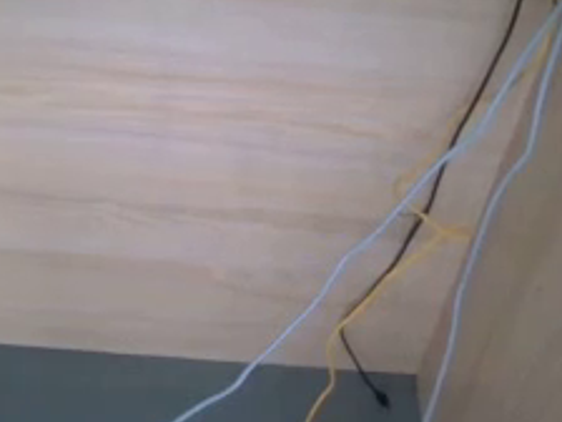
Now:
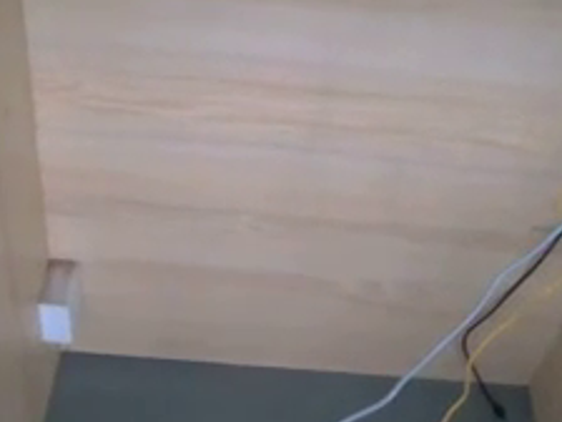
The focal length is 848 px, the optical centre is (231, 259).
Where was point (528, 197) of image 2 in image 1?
[382, 183]
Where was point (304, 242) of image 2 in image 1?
[169, 229]
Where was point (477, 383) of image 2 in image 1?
[356, 370]
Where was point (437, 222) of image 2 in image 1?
[297, 208]
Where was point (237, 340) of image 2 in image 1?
[119, 328]
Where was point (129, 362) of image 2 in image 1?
[16, 351]
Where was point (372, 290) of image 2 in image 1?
[244, 277]
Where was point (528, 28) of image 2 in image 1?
[351, 12]
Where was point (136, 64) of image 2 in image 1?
out of view
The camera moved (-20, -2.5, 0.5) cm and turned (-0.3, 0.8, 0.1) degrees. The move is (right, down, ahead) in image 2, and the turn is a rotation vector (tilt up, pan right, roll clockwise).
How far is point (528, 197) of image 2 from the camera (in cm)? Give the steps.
Match in image 1: (382, 183)
Lens distortion: small
With the camera's turn undone = (382, 183) rotated by (0.3, -0.8, -0.1) degrees = (370, 178)
Disparity in x = 370 - 528 = -158 px
Pixels from centre = 370 - 231 = 139 px
Depth = (focal length * move right - pixels from centre * move ahead) / disparity = (848 * (-20) - 139 * 0.5) / (-158) = (-16960 - 69.5) / (-158) = -17029.5 / (-158) = 107.8 cm
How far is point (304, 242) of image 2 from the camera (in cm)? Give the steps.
Match in image 1: (169, 229)
Lens distortion: small
With the camera's turn undone = (169, 229) rotated by (0.3, -0.8, -0.1) degrees = (157, 225)
Disparity in x = 157 - 304 = -147 px
Pixels from centre = 157 - 231 = -74 px
Depth = (focal length * move right - pixels from centre * move ahead) / disparity = (848 * (-20) - (-74) * 0.5) / (-147) = (-16960 - (-37)) / (-147) = -16923 / (-147) = 115.1 cm
